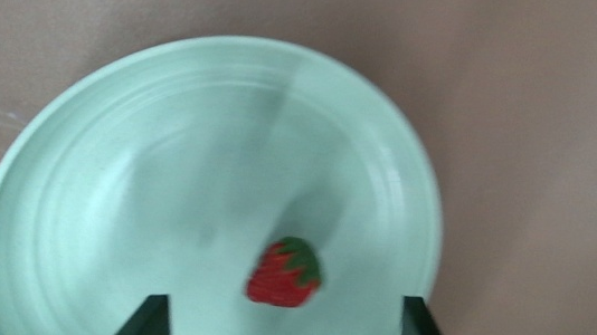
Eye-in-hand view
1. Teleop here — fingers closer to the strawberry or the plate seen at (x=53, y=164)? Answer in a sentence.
Between the strawberry and the plate, the end effector is closest to the strawberry.
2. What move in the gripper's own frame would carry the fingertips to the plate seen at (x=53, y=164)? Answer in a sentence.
Move the gripper 9.7 cm to the left, 5.3 cm up and 1.6 cm forward.
